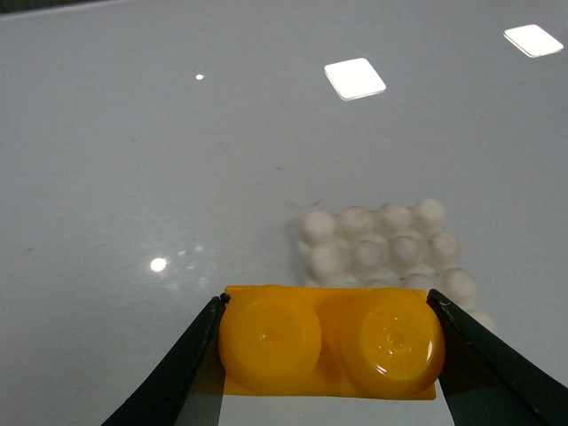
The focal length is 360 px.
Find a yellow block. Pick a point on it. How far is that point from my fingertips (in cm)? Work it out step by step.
Where the fingertips would meet: at (314, 292), depth ≈ 10.2 cm
Yellow block: at (293, 341), depth ≈ 8.5 cm
Forward = object depth - fingertip depth = 8.5 - 10.2 = -1.7 cm
Right of the fingertips ≈ -0.7 cm
Down from the fingertips ≈ 0.8 cm
Total distance = sqrt(forward^2 + right^2 + down^2) = sqrt((-1.7)^2 + (-0.7)^2 + 0.8^2) = 2.0 cm
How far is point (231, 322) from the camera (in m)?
0.086
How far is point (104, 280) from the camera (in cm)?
27.9
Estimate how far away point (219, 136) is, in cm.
36.3
